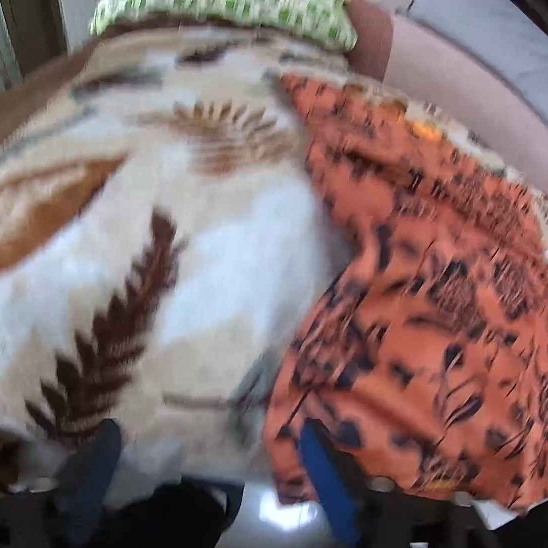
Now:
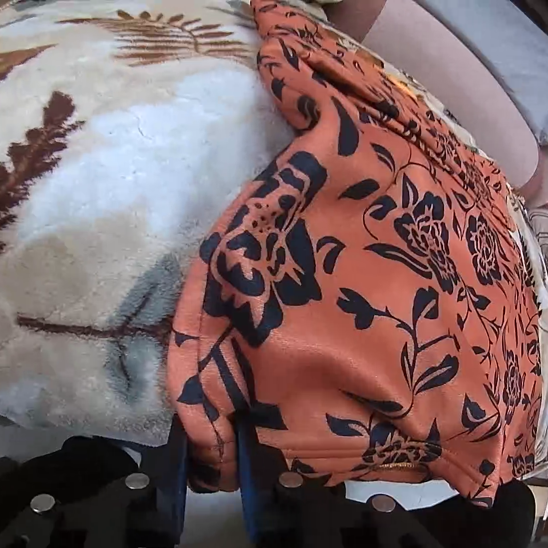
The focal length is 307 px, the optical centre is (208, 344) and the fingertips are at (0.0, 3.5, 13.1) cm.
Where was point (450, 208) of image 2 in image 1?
[475, 262]
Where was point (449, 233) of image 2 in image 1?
[475, 286]
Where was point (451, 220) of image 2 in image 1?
[477, 273]
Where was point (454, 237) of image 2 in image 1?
[480, 288]
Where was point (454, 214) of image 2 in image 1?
[480, 265]
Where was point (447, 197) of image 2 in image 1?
[472, 251]
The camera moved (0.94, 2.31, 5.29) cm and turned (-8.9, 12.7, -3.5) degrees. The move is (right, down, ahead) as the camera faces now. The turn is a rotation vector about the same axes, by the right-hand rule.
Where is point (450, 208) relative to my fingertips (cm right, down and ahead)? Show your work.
Match in image 1: (475, 262)
Lens distortion: too large to triangulate
Depth by eye: about 14.1 cm
Right of the camera: about 16.1 cm
Down from the camera: about -9.0 cm
Offset = (right, down, depth) - fingertips = (16.1, -9.0, 14.1) - (0.0, 3.5, 13.1) = (16.1, -12.5, 1.0) cm
Between the fingers? no
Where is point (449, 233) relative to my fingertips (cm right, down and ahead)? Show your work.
Match in image 1: (475, 286)
Lens distortion: too large to triangulate
Depth by eye: about 13.9 cm
Right of the camera: about 15.1 cm
Down from the camera: about -7.0 cm
Offset = (right, down, depth) - fingertips = (15.1, -7.0, 13.9) - (0.0, 3.5, 13.1) = (15.1, -10.5, 0.8) cm
Between the fingers? no
